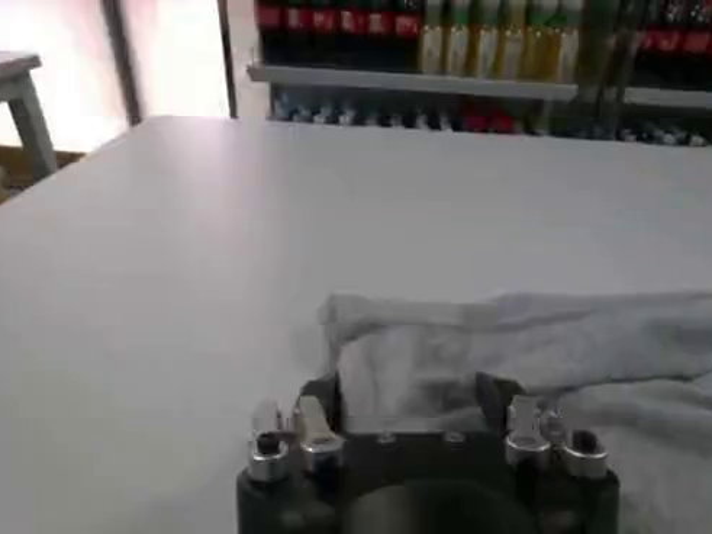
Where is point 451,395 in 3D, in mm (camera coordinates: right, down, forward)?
(43, 57, 211)

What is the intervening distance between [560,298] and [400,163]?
27.2cm

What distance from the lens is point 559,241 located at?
371 mm

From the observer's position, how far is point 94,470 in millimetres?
198

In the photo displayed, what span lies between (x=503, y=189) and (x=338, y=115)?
1.043 m

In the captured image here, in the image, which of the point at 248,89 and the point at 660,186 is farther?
the point at 248,89

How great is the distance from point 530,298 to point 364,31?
1.147 metres

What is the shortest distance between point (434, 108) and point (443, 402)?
4.691 ft

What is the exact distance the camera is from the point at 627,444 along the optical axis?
0.197 metres

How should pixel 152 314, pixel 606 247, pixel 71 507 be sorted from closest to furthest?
pixel 71 507
pixel 152 314
pixel 606 247

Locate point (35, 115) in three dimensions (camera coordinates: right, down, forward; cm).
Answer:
(-65.9, -31.2, 102.2)

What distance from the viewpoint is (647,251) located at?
35.9 centimetres

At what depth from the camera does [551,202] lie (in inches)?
17.21

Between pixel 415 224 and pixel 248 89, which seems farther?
pixel 248 89

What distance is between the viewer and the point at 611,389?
219 millimetres

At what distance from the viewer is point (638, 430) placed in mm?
201

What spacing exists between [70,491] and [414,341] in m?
0.158

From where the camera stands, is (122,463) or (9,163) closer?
(122,463)

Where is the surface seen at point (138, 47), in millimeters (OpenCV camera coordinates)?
(-838, -850, 1899)

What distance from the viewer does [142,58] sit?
1919mm

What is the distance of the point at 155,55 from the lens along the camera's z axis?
1910 millimetres

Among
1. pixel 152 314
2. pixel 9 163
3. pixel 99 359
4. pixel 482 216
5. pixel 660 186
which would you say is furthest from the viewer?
pixel 9 163

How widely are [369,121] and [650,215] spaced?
108.3 cm
